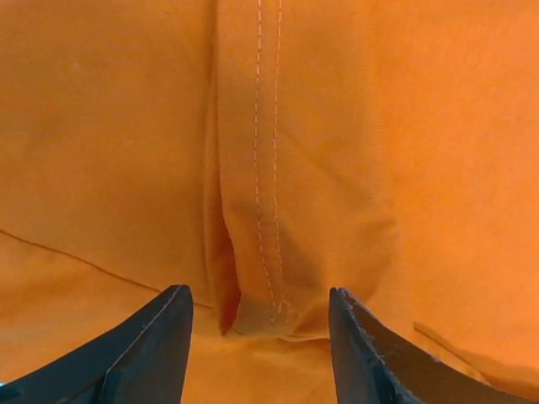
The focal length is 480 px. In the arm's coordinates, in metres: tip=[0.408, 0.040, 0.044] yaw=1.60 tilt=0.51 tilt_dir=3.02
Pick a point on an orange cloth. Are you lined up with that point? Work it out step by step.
Orange cloth: pixel (259, 110)
Going straight down, the gripper lands at: (257, 282)
Error right in the picture ~ 0.001 m
Error up in the picture ~ 0.054 m
Picture right, in the arm's axes = (cos(yaw), sin(yaw)) = (cos(1.60), sin(1.60)) = (-0.029, 1.000)
Picture up, in the arm's axes = (-sin(yaw), cos(yaw)) = (-1.000, -0.029)
Move = error right * picture right + error up * picture up = 0.001 * (-0.029, 1.000) + 0.054 * (-1.000, -0.029) = (-0.054, -0.001) m
New position = tip + move = (0.408, 0.040) + (-0.054, -0.001) = (0.354, 0.039) m
Length of the move = sqrt((-0.054)**2 + (-0.001)**2) = 0.054 m
Lined up (within 0.02 m)? 0.054 >= 0.02, so no
